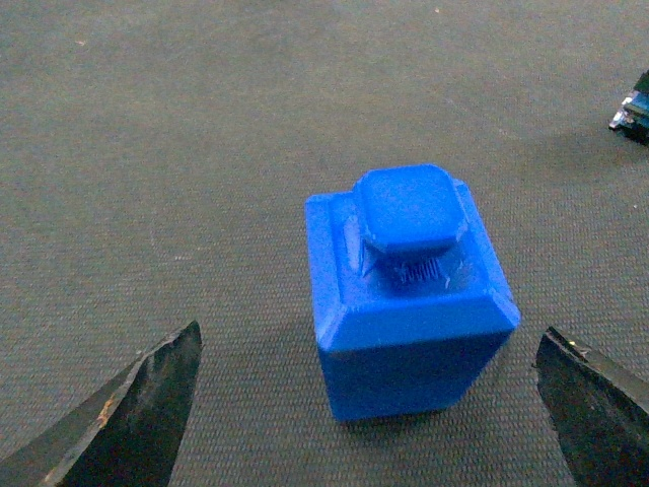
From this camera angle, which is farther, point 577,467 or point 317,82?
point 317,82

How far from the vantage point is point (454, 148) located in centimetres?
22.6

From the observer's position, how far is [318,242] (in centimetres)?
9.6

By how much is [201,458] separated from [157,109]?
8.54 inches

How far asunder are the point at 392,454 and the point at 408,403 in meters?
0.021

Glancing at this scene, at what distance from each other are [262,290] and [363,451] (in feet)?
0.250

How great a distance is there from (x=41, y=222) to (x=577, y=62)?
13.34 inches

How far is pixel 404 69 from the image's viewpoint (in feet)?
0.914

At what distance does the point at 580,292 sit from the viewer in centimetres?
17.0

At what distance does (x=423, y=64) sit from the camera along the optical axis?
0.282 m

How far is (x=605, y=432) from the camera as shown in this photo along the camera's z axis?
0.077 metres

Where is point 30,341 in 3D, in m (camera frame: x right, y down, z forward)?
(-0.125, 0.036, 0.168)

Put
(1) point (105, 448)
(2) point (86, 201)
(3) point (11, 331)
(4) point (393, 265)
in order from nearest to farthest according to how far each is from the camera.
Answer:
(1) point (105, 448) → (4) point (393, 265) → (3) point (11, 331) → (2) point (86, 201)

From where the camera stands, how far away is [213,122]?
0.252 meters

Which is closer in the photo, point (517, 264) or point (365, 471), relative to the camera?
point (365, 471)

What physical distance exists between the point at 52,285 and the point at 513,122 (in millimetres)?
254

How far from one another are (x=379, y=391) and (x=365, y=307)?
0.040 m

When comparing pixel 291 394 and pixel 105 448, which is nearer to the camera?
pixel 105 448

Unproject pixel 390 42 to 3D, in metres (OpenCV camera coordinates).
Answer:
(0.042, -0.158, 0.304)

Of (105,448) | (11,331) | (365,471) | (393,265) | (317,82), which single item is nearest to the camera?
(105,448)

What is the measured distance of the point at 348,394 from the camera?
11.6 cm

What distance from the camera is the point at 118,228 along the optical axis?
7.99 inches

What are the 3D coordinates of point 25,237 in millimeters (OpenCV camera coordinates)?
(-153, -8, 202)
